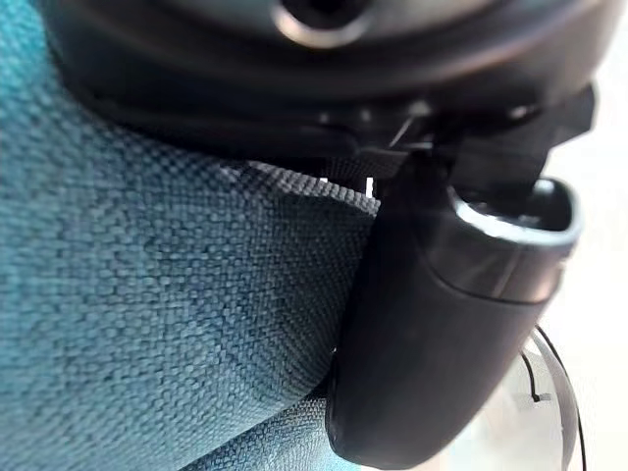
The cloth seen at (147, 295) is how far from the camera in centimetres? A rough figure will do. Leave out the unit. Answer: 5
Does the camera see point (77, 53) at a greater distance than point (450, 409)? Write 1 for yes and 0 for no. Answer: 0
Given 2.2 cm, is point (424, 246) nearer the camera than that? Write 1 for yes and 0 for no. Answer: 0
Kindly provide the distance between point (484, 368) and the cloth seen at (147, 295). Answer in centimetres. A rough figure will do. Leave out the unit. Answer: 7
